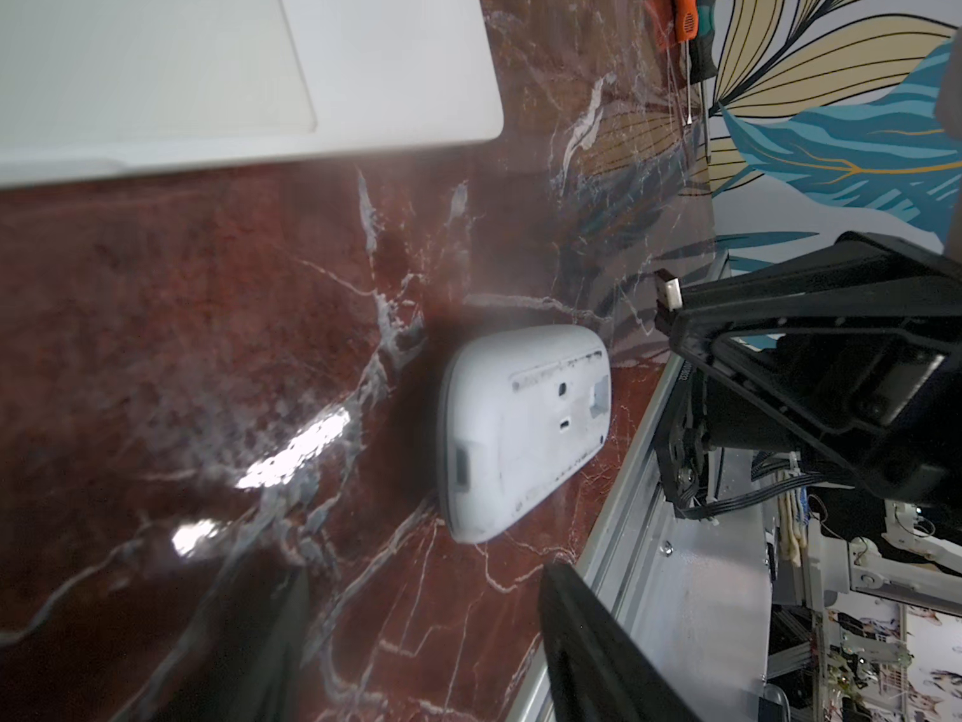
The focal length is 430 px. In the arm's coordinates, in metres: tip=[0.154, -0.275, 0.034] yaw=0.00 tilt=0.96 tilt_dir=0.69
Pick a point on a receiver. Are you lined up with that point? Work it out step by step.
Receiver: at (669, 292)
Going straight down, the gripper lands at: (353, 550)
Error right in the picture ≈ 0.109 m
Error up in the picture ≈ 0.071 m
Picture right, in the arm's axes = (cos(yaw), sin(yaw)) = (cos(0.00), sin(0.00)) = (1.000, 0.000)
Picture up, in the arm's axes = (-sin(yaw), cos(yaw)) = (0.000, 1.000)
Move = error right × picture right + error up × picture up = 0.109 × (1.000, 0.000) + 0.071 × (0.000, 1.000) = (0.109, 0.071) m
New position = tip + move = (0.154, -0.275) + (0.109, 0.071) = (0.263, -0.204) m
Length of the move = √(0.109² + 0.071²) = 0.130 m
Lined up (within 0.02 m)? 0.130 ≥ 0.02, so no
